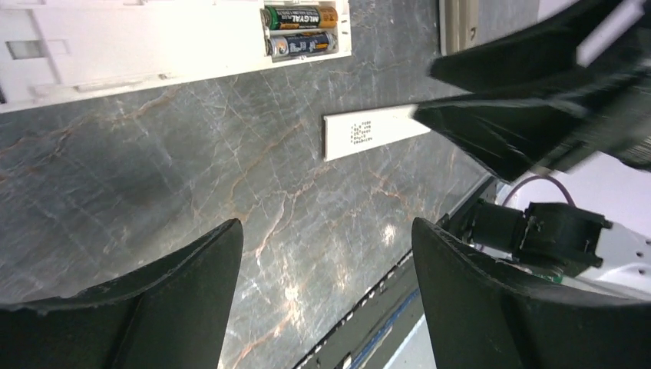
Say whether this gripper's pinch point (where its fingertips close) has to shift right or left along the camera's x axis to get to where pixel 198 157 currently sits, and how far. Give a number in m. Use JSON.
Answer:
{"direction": "left", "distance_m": 0.059}

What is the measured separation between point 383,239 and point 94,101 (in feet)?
0.803

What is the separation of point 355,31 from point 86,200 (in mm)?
176

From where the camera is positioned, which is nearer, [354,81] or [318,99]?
[318,99]

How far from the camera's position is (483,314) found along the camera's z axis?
0.261 ft

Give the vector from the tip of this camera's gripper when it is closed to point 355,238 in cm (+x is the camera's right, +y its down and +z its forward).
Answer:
(2.2, 2.4, 12.0)

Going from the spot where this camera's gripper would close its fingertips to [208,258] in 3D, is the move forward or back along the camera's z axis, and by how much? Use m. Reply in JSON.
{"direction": "back", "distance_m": 0.044}

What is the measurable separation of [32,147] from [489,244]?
0.469 metres

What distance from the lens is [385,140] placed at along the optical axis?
0.265 meters

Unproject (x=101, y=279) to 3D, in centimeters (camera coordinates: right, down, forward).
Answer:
(-9.3, 3.8, 13.3)

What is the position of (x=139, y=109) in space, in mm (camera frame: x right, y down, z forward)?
(-75, -30, 130)

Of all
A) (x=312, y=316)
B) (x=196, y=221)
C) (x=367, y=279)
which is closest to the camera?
(x=196, y=221)

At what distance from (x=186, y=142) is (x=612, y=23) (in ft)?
0.760

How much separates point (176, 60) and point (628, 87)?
0.609 ft

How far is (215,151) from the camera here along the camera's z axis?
6.23 inches

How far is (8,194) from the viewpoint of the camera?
0.106 m

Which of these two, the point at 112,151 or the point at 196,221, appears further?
the point at 196,221

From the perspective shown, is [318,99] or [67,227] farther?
[318,99]

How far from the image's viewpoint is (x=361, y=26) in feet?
0.715

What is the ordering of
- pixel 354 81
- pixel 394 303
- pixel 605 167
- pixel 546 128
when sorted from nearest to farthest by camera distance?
pixel 546 128 < pixel 354 81 < pixel 394 303 < pixel 605 167

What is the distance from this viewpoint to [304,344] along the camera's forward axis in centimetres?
24.8

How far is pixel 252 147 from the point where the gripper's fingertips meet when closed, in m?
0.060

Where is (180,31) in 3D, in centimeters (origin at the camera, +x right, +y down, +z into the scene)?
(-5.2, -5.3, 11.3)

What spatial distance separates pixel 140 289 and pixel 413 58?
10.41 inches

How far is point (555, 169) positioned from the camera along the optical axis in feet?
0.651

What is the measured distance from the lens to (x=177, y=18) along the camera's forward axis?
11.1cm

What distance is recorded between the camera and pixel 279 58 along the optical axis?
15.0 cm
